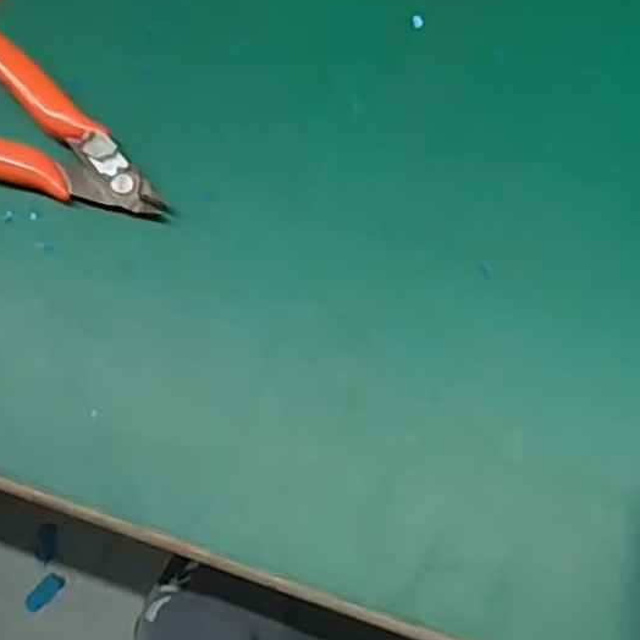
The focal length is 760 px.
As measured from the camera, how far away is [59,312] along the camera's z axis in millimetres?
266

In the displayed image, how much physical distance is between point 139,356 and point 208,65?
111mm

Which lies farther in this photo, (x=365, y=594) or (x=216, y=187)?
(x=216, y=187)

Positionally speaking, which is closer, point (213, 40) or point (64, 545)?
point (213, 40)

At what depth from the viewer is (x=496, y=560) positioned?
0.790 ft

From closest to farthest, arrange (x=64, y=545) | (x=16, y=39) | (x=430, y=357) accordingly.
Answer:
(x=430, y=357)
(x=16, y=39)
(x=64, y=545)

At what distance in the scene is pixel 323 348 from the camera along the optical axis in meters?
0.264

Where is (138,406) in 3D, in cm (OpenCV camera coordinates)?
(-6.2, 3.0, 25.8)

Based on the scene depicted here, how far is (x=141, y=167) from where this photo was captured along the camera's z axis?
274 millimetres

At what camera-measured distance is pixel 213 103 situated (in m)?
0.285

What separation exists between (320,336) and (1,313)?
0.365ft

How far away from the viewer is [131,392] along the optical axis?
0.851 feet

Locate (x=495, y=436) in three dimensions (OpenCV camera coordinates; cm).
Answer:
(5.9, 4.0, 25.3)

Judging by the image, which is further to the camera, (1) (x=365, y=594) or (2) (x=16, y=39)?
(2) (x=16, y=39)

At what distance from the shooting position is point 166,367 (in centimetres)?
26.3

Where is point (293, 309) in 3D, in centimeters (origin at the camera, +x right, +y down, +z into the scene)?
(-0.9, -0.3, 26.8)

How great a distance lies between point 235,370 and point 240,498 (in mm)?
44

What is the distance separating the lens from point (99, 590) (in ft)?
3.228

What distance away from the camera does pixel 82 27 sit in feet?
0.974

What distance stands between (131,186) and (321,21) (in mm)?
96

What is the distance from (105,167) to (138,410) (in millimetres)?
86

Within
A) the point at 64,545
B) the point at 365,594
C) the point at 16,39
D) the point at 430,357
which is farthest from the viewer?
the point at 64,545

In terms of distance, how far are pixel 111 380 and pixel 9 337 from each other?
0.039 metres
